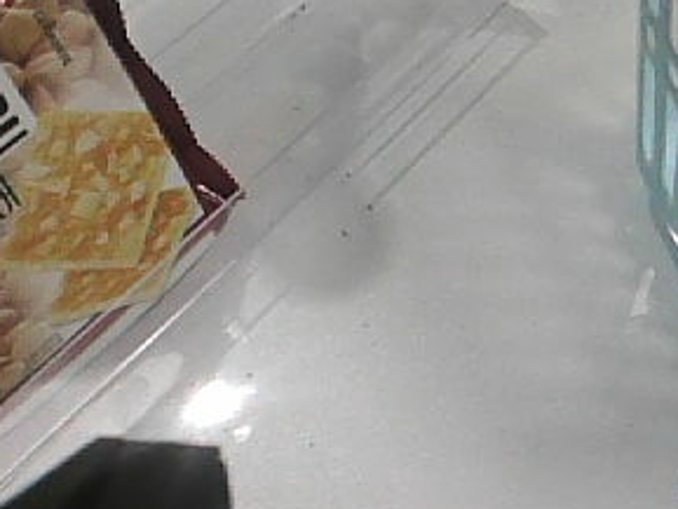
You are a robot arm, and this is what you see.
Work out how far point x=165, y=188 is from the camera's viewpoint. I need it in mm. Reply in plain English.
From the viewpoint of this photo, point x=165, y=188 is 416 millimetres away.
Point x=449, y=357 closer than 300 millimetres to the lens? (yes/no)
no
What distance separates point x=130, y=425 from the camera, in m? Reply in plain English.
From where the picture was taken, point x=130, y=425 is about 0.411 metres away.
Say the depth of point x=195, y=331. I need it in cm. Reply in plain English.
Point x=195, y=331 appears at a camera distance of 43.1 centimetres.
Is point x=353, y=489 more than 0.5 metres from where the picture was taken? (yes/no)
no
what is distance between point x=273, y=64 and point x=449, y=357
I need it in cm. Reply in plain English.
The Euclidean distance from point x=273, y=64 to point x=449, y=357 measures 16.9 centimetres.
